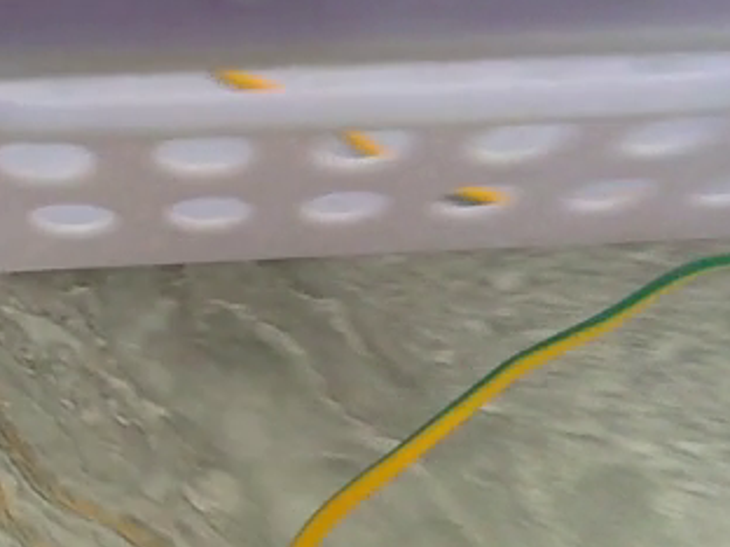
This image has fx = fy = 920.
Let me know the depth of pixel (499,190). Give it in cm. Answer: I'd say 10.1 centimeters.
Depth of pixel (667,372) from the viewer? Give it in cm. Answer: It's 12.5 centimeters away.
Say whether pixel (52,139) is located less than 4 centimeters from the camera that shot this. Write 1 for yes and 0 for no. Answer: 0
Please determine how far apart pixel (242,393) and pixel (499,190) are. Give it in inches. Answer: That's roughly 1.6 inches.
